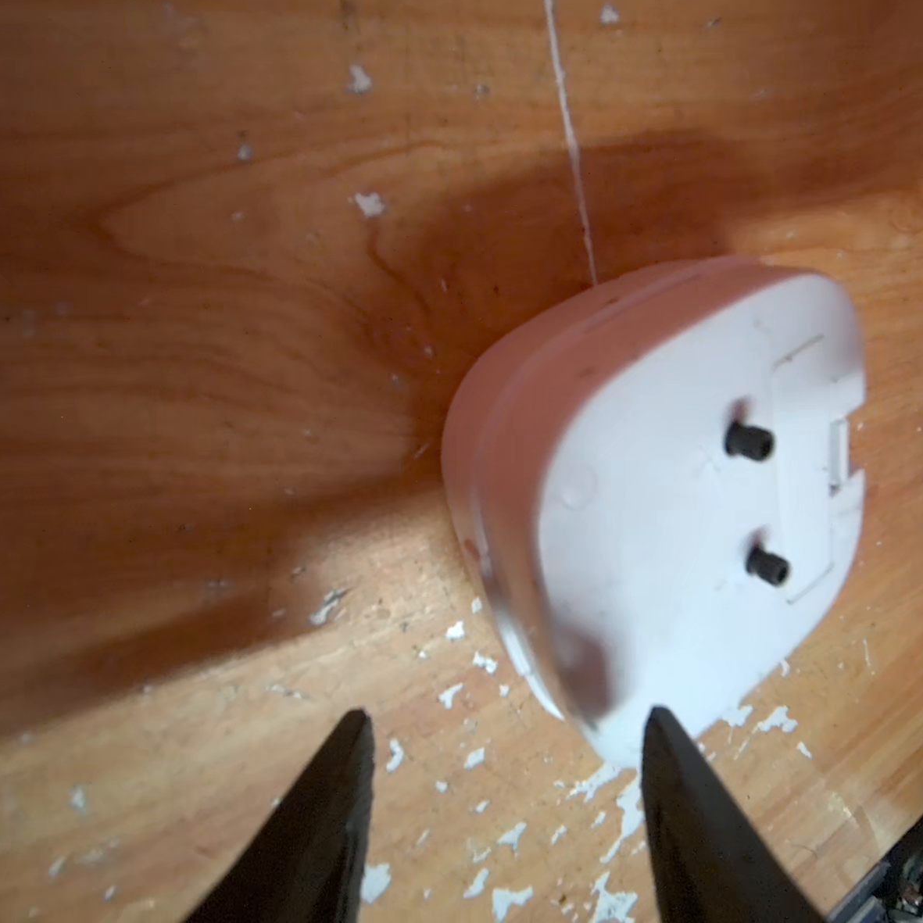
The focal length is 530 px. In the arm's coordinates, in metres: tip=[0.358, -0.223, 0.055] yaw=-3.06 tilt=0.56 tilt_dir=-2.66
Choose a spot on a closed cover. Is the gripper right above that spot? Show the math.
Closed cover: at (804, 481)
Where the gripper would land: (435, 634)
Offset right in the image ~ 0.069 m
Offset up in the image ~ 0.034 m
Image right, in the arm's axes = (cos(yaw), sin(yaw)) = (cos(-3.06), sin(-3.06)) = (-0.997, -0.082)
Image up, in the arm's axes = (-sin(yaw), cos(yaw)) = (0.082, -0.997)
Move = offset right * image right + offset up * image up = 0.069 * (-0.997, -0.082) + 0.034 * (0.082, -0.997) = (-0.066, -0.040) m
Goal = tip + move = (0.358, -0.223) + (-0.066, -0.040) = (0.292, -0.263) m
Length of the move = sqrt((-0.066)**2 + (-0.040)**2) = 0.077 m
Lined up (within 0.02 m)? 0.077 >= 0.02, so no
